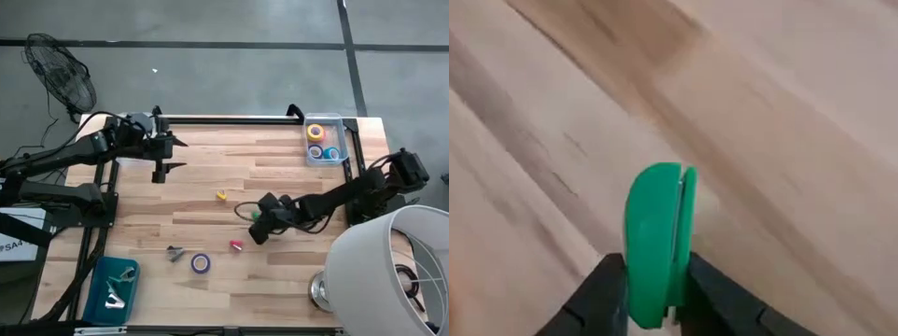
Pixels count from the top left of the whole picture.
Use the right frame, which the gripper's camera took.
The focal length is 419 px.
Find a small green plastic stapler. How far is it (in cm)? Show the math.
Location: (655, 257)
Edges: (649, 329), (663, 162)
Apparent span = sqrt((663 - 649)**2 + (329 - 162)**2) = 168 px
True span ~ 3.9 cm
Distance from the camera = focal length * true span / apparent span = 419 * 3.9 / 168 = 9.7 cm
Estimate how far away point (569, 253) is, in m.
0.154
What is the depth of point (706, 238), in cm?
14.3
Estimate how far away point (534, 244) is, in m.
0.159
